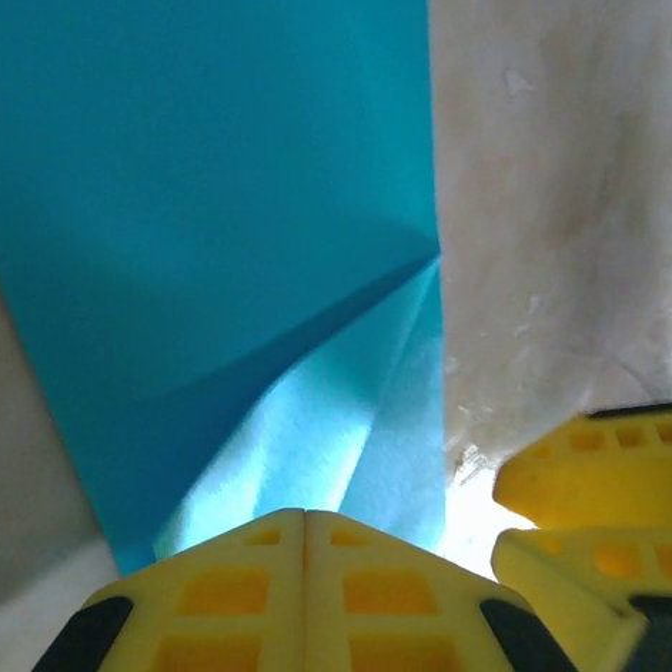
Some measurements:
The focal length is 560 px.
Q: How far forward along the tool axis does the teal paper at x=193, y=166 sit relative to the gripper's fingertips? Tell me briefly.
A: 0.025 m along the approach axis.
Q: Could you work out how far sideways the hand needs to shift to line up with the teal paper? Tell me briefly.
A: Best guess: 0.018 m left.
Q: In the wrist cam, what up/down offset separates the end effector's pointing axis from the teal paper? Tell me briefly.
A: Target offset 0.056 m up.
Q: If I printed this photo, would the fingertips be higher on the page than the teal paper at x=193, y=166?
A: No.
